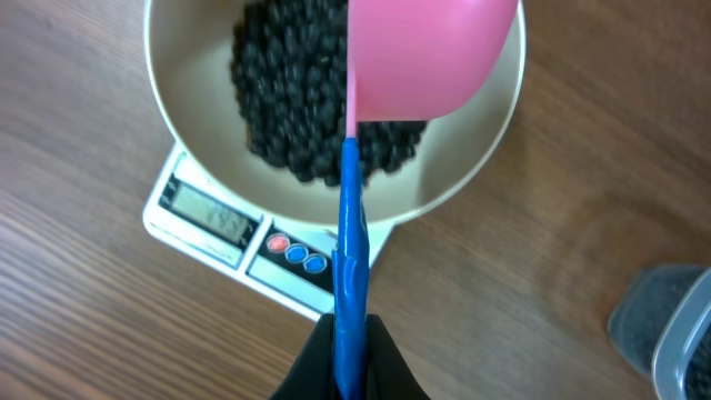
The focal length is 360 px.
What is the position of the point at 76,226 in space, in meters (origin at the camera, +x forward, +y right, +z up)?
(0.257, -0.198, -0.019)

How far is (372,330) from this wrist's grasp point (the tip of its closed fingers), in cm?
1.7

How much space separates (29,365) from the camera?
0.26m

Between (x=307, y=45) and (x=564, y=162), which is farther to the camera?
(x=564, y=162)

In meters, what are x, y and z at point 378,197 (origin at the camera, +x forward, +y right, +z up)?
(0.200, 0.015, 0.001)

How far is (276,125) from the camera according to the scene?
0.687ft

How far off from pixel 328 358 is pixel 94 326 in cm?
27.5

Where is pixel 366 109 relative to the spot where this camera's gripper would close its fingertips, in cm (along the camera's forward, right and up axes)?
(1.8, 0.5, 6.3)

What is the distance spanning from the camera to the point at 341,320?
0.07 meters

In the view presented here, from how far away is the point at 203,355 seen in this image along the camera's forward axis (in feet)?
0.88

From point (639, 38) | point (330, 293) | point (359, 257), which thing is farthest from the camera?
point (639, 38)

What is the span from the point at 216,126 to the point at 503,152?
20.2 cm

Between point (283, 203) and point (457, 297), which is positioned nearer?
point (283, 203)

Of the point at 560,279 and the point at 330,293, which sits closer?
the point at 330,293

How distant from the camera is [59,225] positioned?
256mm

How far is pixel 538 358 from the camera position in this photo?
0.28 meters

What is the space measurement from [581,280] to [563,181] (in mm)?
79

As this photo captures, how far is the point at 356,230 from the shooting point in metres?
0.08

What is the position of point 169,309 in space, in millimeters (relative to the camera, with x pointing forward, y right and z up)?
(264, -135, -81)

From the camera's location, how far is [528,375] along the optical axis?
283 millimetres

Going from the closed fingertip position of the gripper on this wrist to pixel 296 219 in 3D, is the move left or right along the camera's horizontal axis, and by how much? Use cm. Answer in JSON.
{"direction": "left", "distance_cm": 2.5}

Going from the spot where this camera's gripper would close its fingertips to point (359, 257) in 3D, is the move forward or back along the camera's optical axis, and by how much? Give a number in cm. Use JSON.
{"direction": "back", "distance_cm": 2.1}

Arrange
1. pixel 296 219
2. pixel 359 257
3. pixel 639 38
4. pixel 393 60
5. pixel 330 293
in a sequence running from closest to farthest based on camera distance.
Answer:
pixel 359 257 < pixel 393 60 < pixel 296 219 < pixel 330 293 < pixel 639 38

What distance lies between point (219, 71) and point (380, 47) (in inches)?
5.30

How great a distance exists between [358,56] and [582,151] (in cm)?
24.6

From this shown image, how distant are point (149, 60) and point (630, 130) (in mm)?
324

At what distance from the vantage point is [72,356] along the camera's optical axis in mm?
263
